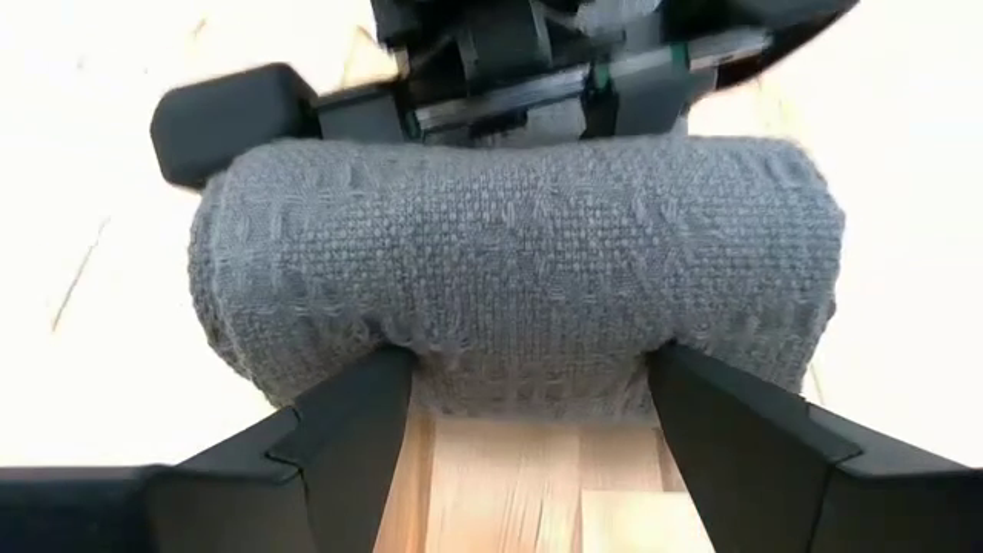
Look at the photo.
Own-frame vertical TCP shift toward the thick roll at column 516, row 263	up
